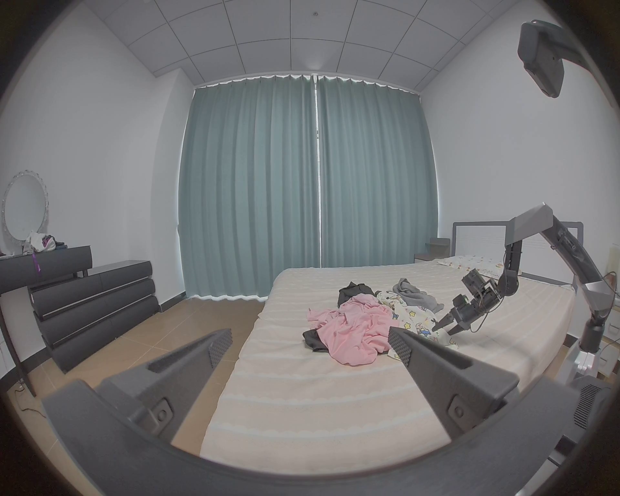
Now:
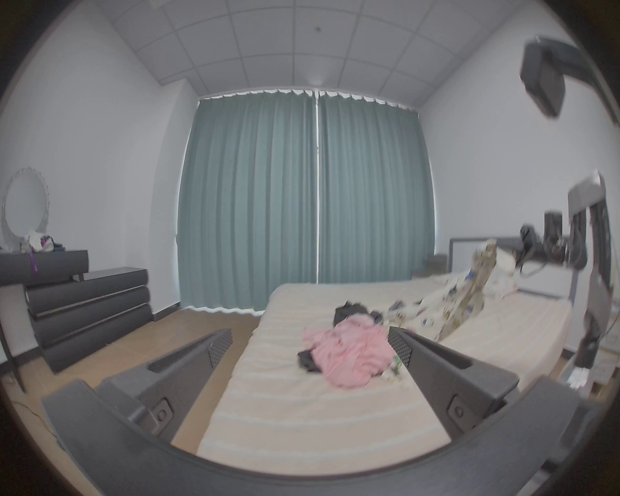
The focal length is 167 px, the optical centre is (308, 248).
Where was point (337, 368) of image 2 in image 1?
[343, 347]
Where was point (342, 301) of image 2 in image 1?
[346, 282]
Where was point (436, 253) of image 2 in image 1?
[439, 236]
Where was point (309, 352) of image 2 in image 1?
[315, 331]
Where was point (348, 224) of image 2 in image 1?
[351, 208]
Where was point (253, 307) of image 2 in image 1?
[258, 293]
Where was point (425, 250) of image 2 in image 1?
[428, 233]
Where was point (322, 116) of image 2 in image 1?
[322, 100]
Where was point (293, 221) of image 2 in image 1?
[295, 206]
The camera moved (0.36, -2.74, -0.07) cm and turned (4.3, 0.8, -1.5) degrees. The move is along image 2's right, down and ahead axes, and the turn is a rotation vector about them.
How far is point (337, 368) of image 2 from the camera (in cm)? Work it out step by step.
In image 1: (343, 347)
Lens distortion: too large to triangulate
Estimated depth ≈ 39.7 cm
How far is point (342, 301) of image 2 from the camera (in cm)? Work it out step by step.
In image 1: (346, 282)
Lens distortion: small
Corrected for the turn = (346, 282) rotated by (-4.3, -0.8, 1.5) degrees = (343, 296)
Shift in y = 296 − 301 = -5 px, too small to triangulate
Estimated depth ≈ 106.8 cm
